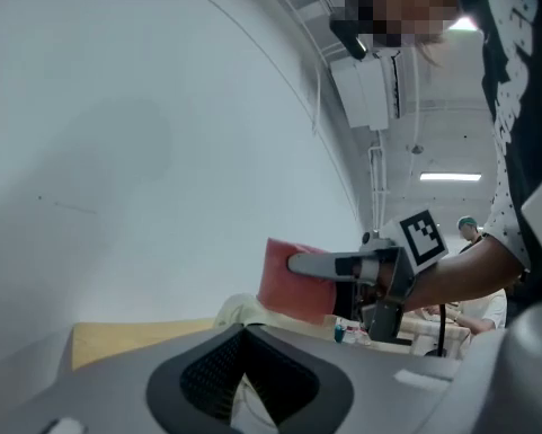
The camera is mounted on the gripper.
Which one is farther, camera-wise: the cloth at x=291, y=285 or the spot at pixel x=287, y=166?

The spot at pixel x=287, y=166.

